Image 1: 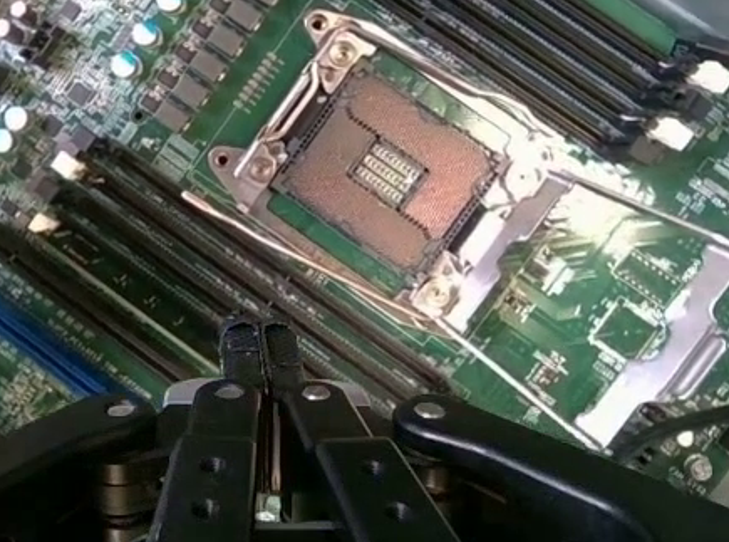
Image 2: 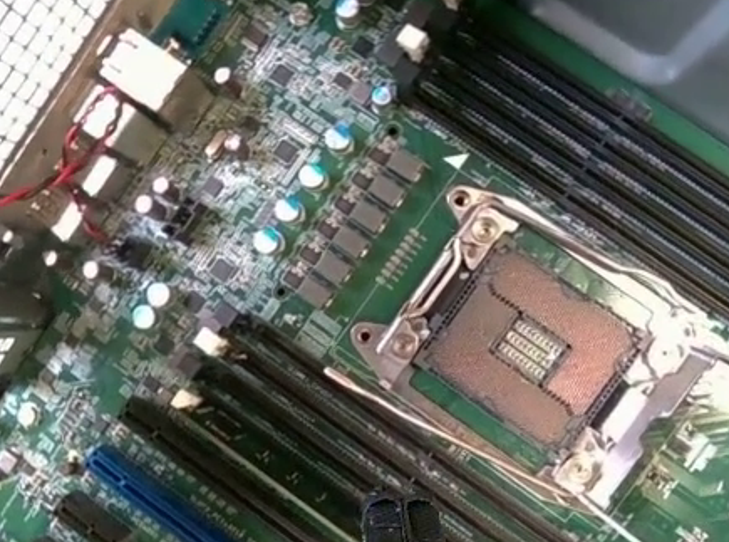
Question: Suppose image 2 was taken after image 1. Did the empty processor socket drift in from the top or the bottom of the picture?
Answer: the top

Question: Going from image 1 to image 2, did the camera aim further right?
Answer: no

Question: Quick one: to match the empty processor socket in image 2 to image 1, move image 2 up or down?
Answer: up

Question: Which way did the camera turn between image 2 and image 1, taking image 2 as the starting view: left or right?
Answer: right

